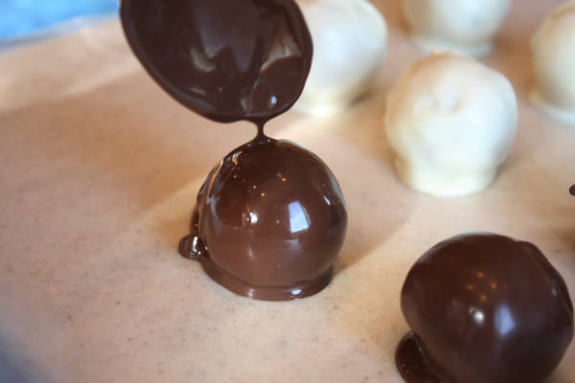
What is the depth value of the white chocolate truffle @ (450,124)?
Approx. 219 mm
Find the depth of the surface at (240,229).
Approx. 189 mm
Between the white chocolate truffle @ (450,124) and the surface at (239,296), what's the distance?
Approx. 65 mm
